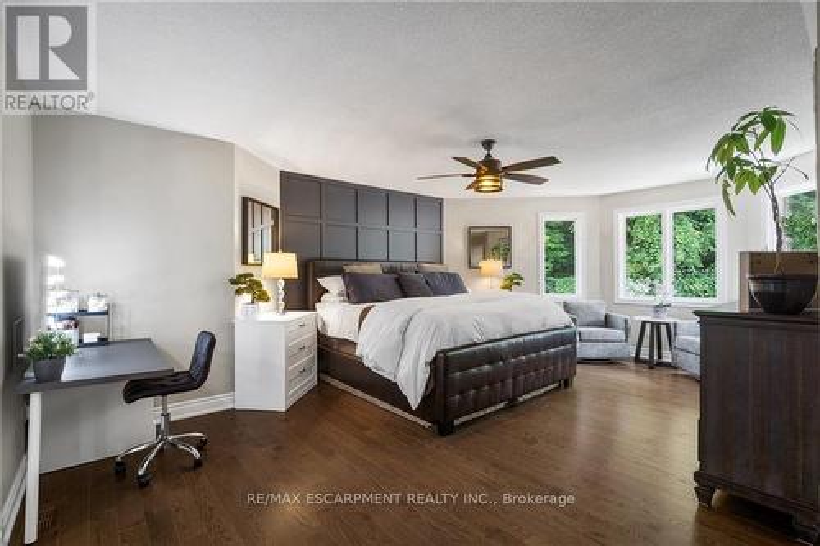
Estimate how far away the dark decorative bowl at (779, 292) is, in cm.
185.1
